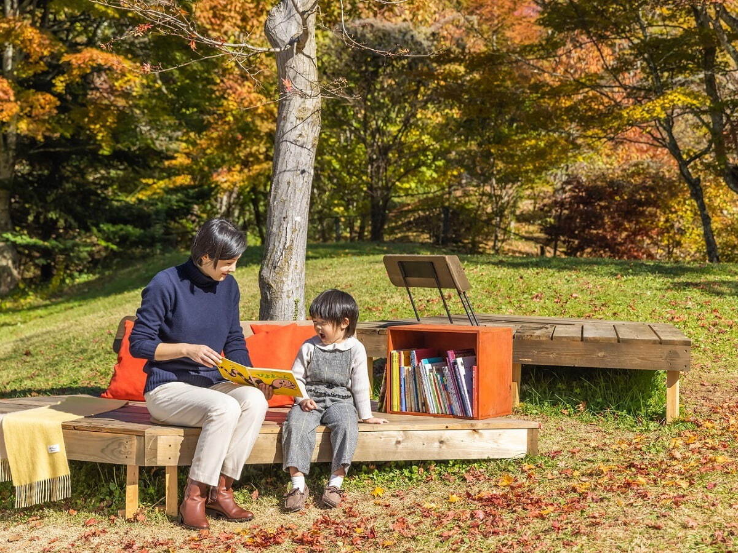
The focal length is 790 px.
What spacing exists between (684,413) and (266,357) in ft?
10.3

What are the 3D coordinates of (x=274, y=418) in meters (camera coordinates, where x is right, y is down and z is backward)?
(-0.57, 0.86, -4.83)

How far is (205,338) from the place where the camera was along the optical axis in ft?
15.0

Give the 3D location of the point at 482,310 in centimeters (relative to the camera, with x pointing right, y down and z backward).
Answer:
(141, 43, -990)

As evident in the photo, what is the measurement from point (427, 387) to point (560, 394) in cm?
181

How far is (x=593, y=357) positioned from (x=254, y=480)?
2.52 metres

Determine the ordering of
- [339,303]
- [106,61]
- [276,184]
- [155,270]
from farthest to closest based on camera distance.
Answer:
1. [155,270]
2. [106,61]
3. [276,184]
4. [339,303]

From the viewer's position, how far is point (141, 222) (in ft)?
73.6

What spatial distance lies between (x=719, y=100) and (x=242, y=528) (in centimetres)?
1426

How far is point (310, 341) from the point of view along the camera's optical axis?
4858 mm

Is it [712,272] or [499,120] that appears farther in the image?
[499,120]

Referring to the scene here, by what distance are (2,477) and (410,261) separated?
288 centimetres

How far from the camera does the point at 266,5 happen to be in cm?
1526

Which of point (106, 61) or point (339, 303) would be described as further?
point (106, 61)

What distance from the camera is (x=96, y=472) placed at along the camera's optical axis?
5.23 meters

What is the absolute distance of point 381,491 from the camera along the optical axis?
475cm

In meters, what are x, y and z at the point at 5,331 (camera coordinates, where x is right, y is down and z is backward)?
(-6.72, 1.01, -14.75)

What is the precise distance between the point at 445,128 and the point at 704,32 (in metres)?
6.54

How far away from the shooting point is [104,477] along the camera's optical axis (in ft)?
16.8

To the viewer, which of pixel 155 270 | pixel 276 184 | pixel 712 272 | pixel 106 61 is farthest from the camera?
pixel 155 270

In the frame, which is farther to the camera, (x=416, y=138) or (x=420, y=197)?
(x=420, y=197)

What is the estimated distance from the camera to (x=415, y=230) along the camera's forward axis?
2208 cm

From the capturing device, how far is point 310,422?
15.0 feet
